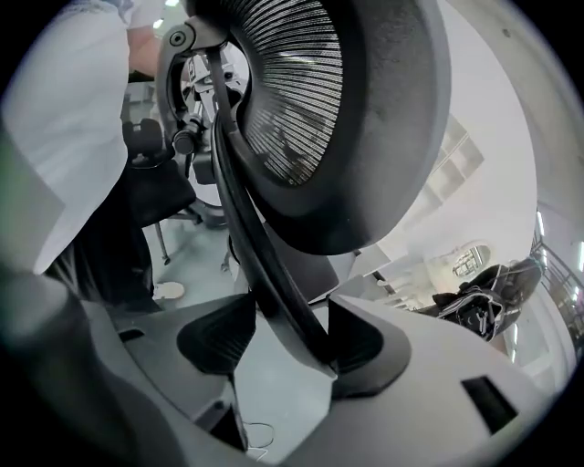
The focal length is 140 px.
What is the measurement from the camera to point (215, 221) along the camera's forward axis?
41.86 inches

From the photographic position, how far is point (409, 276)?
1423mm

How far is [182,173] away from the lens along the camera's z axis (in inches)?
28.91

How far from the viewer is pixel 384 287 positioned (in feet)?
5.78

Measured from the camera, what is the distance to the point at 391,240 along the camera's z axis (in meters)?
1.01

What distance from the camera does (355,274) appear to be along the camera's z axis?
1489 millimetres

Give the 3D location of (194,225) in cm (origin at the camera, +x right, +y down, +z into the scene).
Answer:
(-87.7, -5.6, 108.5)

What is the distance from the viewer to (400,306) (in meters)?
1.42

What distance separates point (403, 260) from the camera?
1.48 metres

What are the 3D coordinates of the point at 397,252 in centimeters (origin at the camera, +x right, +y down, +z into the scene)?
(90.7, 17.6, 101.7)

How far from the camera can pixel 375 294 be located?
165.2 centimetres
